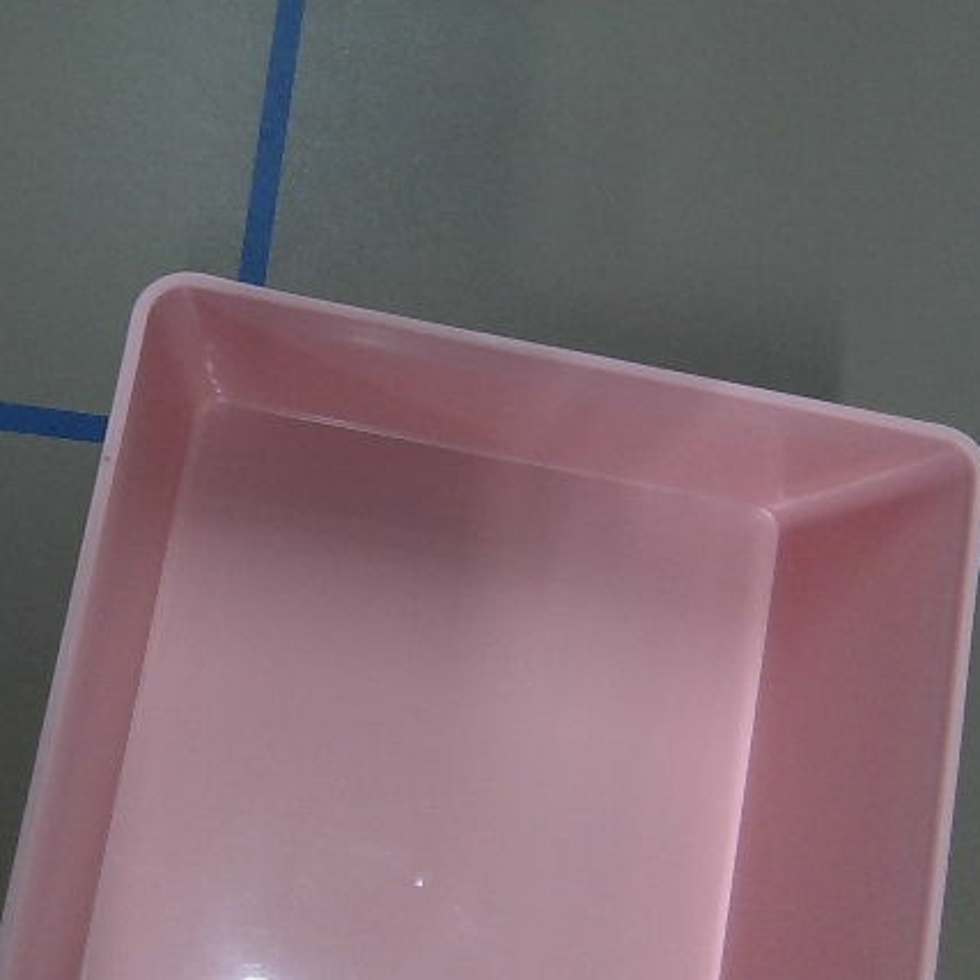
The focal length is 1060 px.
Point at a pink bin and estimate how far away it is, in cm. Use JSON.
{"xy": [503, 724], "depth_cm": 38.2}
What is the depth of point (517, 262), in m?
0.402
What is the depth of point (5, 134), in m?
0.392
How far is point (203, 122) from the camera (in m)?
0.398
